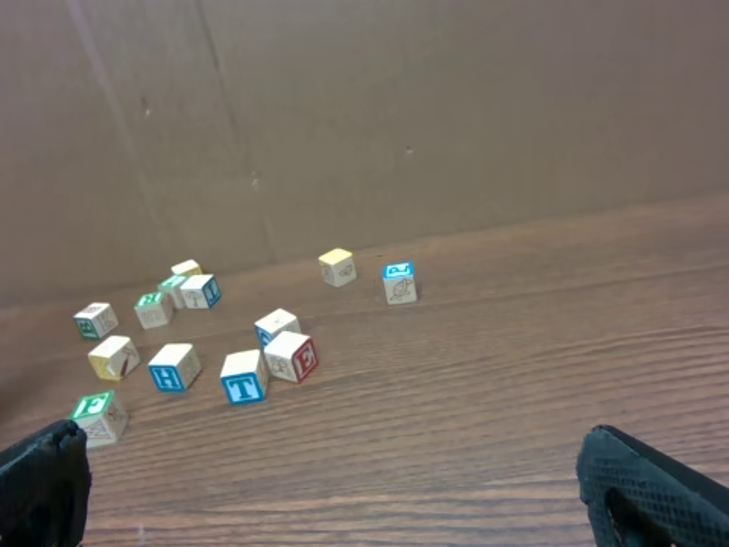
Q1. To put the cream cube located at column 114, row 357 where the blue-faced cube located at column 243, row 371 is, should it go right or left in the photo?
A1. right

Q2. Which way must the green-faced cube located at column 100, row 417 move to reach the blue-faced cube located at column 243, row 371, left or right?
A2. right

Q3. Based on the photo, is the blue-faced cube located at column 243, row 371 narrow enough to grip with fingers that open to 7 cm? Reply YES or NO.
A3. YES

